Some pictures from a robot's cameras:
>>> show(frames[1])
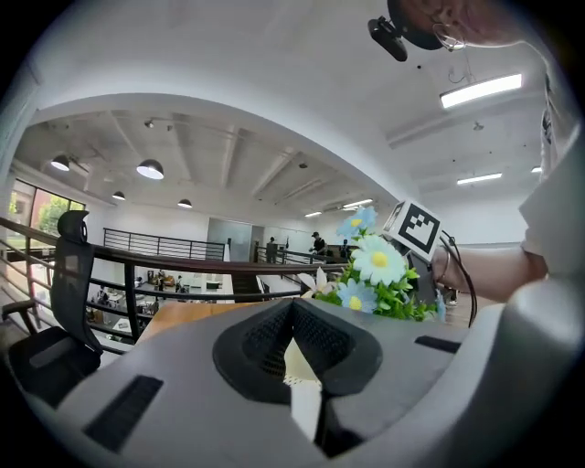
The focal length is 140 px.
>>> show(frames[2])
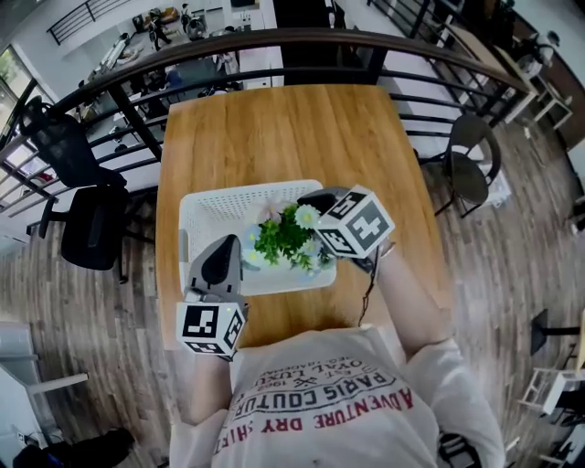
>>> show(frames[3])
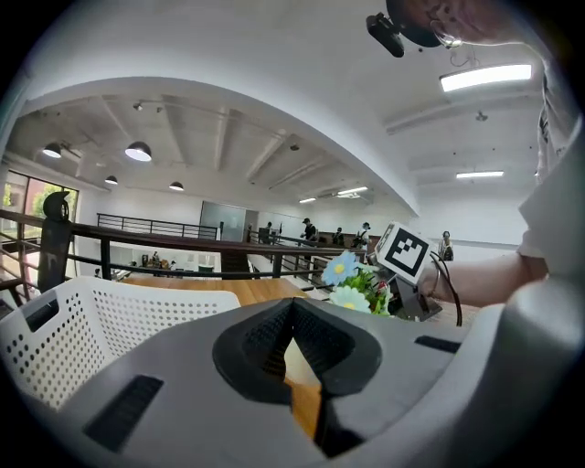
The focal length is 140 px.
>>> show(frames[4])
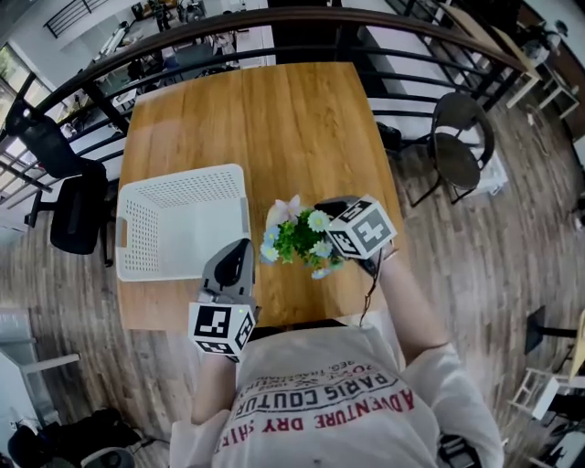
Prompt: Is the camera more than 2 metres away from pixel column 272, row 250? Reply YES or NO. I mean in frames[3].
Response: NO

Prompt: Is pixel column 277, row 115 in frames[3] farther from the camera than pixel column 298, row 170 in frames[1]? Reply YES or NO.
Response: NO

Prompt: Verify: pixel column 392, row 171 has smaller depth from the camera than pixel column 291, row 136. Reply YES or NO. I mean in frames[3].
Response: YES

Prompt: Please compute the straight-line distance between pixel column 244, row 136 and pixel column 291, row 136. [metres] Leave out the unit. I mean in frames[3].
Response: 1.41

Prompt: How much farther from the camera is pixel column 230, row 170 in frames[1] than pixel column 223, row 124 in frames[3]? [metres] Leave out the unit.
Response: 1.77

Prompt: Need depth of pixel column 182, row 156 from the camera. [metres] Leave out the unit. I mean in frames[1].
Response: 3.44

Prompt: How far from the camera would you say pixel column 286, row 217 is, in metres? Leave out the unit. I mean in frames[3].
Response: 6.42

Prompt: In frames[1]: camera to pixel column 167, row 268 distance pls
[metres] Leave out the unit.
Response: 0.65

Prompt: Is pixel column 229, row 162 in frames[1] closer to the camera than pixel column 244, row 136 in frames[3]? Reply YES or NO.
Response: NO

